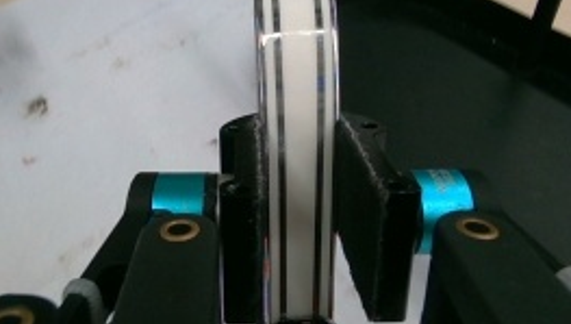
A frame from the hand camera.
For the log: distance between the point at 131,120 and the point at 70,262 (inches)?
Approximately 4.4 inches.

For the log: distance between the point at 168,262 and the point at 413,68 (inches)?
Approximately 12.1 inches.

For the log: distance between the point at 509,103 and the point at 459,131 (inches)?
Approximately 1.6 inches.

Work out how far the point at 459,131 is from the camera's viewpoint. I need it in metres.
That's 0.302 metres.

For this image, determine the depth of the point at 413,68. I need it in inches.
The camera is 13.3 inches from the point at 413,68.

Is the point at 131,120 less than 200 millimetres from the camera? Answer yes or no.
no

